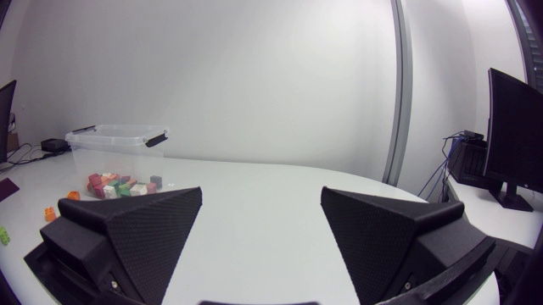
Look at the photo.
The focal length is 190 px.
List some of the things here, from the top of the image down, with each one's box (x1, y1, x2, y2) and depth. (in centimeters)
1. clear plastic storage box: [65, 125, 169, 198], 33.6 cm
2. red toy block: [146, 182, 156, 194], 42.1 cm
3. white toy block: [130, 184, 148, 197], 36.5 cm
4. white toy block: [103, 186, 117, 199], 36.2 cm

